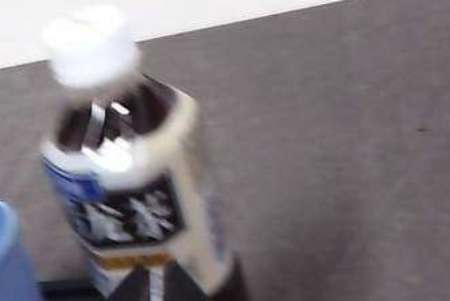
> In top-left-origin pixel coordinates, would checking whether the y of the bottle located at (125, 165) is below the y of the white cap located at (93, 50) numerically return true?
No.
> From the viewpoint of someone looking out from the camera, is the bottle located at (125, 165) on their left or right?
Left.
